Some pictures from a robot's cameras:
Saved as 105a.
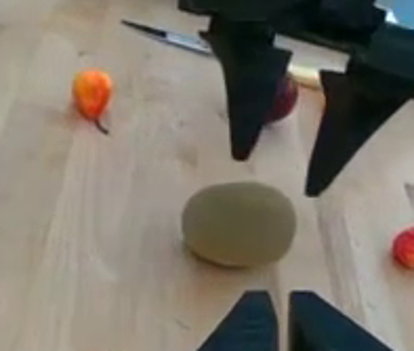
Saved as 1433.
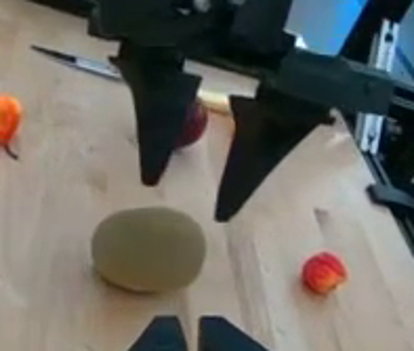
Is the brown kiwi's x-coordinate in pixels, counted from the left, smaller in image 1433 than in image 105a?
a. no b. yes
b
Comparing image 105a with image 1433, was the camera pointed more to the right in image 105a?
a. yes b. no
b
